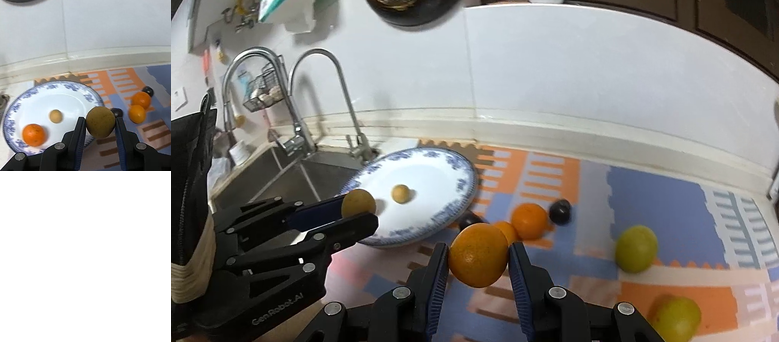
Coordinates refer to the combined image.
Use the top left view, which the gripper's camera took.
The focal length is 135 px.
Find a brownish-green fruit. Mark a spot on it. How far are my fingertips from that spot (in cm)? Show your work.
Where the fingertips would meet: at (99, 121), depth ≈ 13.1 cm
Brownish-green fruit: at (100, 121), depth ≈ 11.1 cm
Ahead = object depth - fingertip depth = 11.1 - 13.1 = -2.0 cm
Right of the fingertips ≈ 0.1 cm
Down from the fingertips ≈ -0.5 cm
Distance = √(ahead² + right² + down²) = √((-2.0)² + 0.1² + (-0.5)²) = 2.1 cm
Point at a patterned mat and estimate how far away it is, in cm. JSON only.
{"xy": [167, 135], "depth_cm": 21.7}
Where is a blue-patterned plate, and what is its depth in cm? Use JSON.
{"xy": [66, 89], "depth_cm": 32.1}
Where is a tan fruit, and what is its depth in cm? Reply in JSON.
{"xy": [55, 116], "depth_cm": 23.4}
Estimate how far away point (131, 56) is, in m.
0.423
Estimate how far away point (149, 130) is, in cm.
23.0
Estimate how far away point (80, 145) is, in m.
0.092
